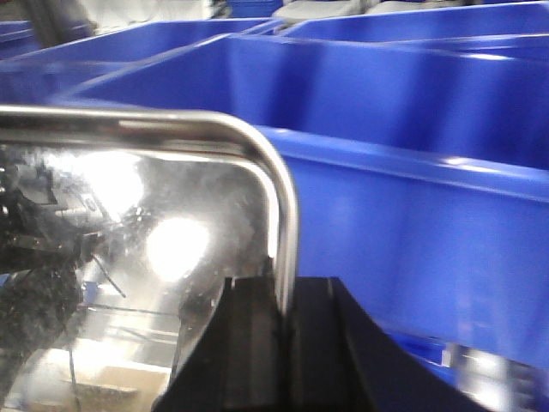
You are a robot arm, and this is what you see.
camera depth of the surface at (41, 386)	8.1 inches.
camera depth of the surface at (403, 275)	13.4 inches.
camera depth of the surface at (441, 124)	23.5 inches.
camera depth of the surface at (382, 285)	13.9 inches.
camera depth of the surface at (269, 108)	27.6 inches.
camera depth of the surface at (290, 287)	4.4 inches.
